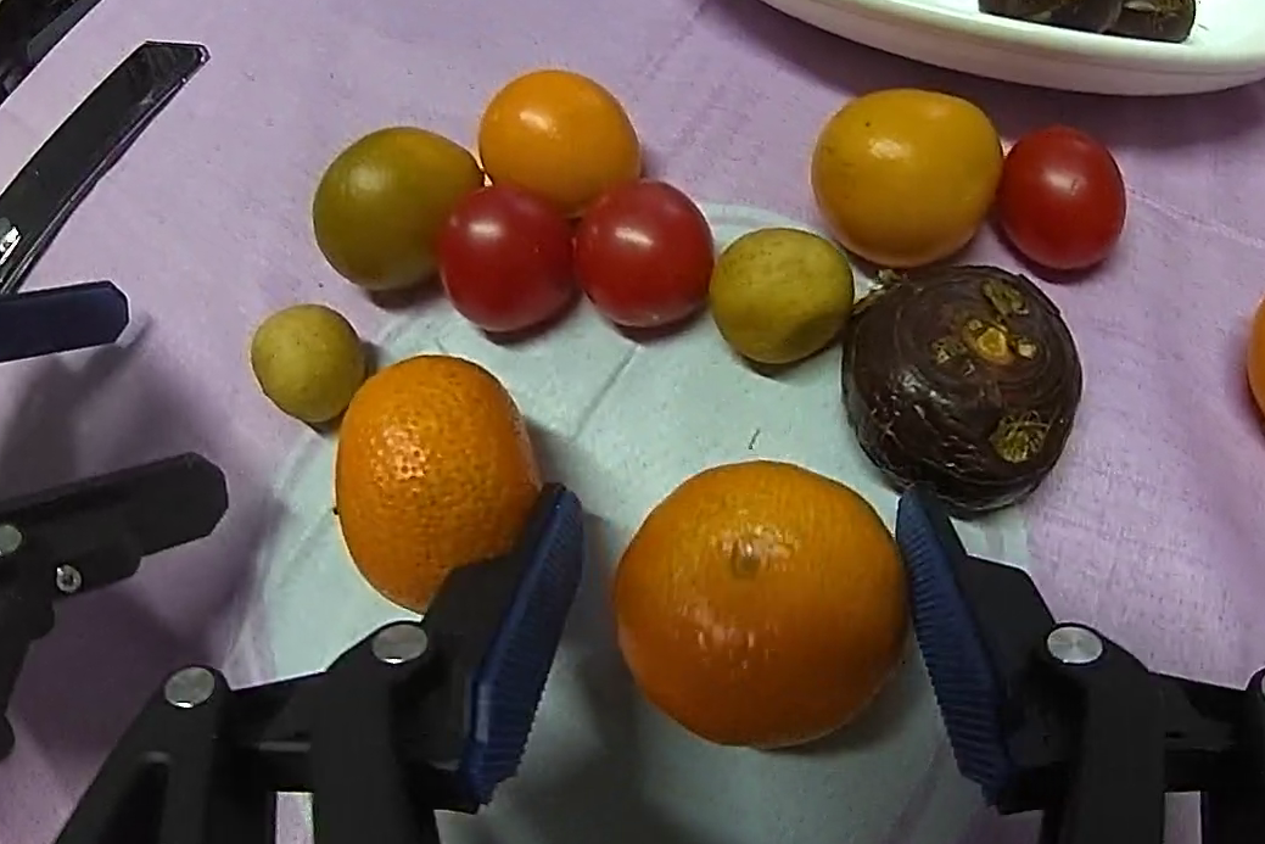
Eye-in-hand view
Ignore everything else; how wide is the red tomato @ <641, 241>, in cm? Maybe 2.8 cm.
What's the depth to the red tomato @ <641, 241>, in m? 0.144 m, roughly.
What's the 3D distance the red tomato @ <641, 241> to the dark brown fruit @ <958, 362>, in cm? About 6.4 cm.
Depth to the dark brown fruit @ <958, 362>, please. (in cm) I'd estimate 12.1 cm.
